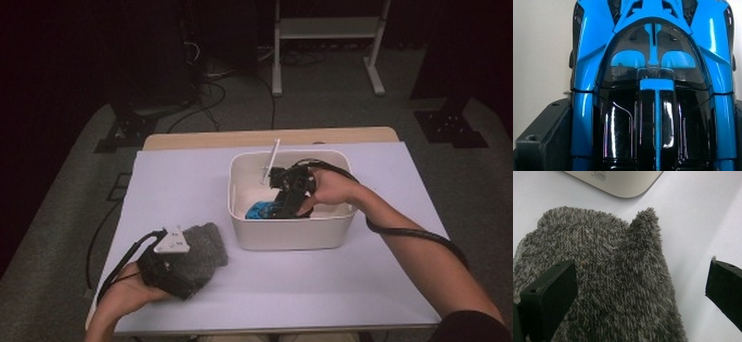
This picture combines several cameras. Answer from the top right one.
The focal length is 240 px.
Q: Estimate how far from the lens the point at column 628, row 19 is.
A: approximately 9.2 centimetres
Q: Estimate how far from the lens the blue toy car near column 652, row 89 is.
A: approximately 8.1 centimetres
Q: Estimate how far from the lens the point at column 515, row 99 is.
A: approximately 19.4 centimetres
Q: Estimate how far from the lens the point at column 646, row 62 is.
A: approximately 8.7 centimetres
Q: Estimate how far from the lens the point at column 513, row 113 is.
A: approximately 19.3 centimetres
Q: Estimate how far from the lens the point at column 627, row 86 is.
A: approximately 8.5 centimetres
